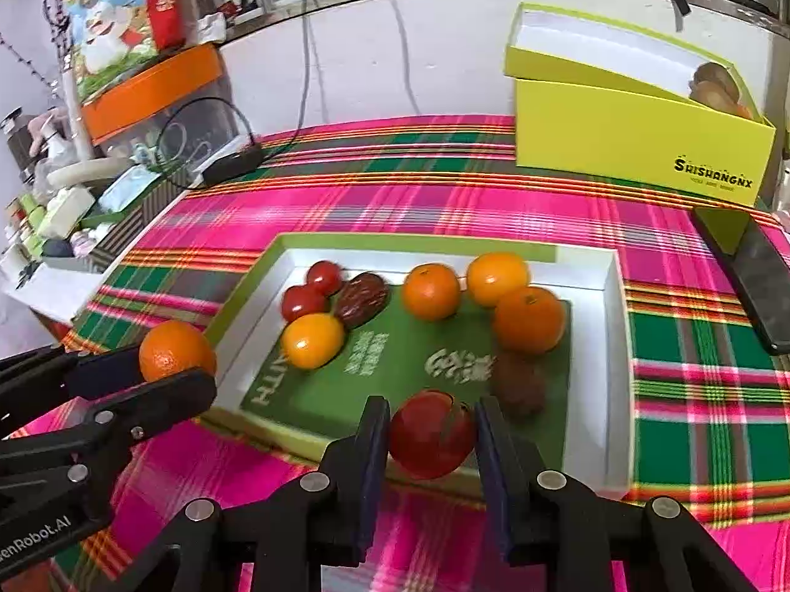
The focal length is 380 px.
Prompt: To put the dark brown date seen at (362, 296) where the orange seen at (171, 347) is, should it go right or left in the photo?
Response: left

Prompt: Considering the gripper fingers open to 0.5 in, is the red tomato seen at (431, 434) narrow enough to fit between them? (Y/N)
Response: N

Prompt: To reach the red tomato seen at (431, 434), which way would the orange seen at (171, 347) need to slide across the image, right or left?
Response: right

Prompt: Suppose the dark brown date doesn't move. Would the red tomato seen at (431, 434) have to travel farther from the camera or closer to the camera to reach it?
Response: farther

Prompt: If the orange seen at (171, 347) stays put, does the dark brown date need a nudge closer to the camera or farther from the camera to meet it?
Response: closer

